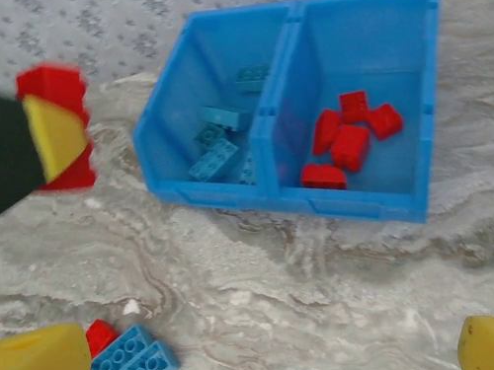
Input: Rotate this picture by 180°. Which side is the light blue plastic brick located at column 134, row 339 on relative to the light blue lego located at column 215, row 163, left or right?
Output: right
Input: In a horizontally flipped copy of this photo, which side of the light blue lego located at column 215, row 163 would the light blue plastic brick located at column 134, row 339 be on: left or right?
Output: right
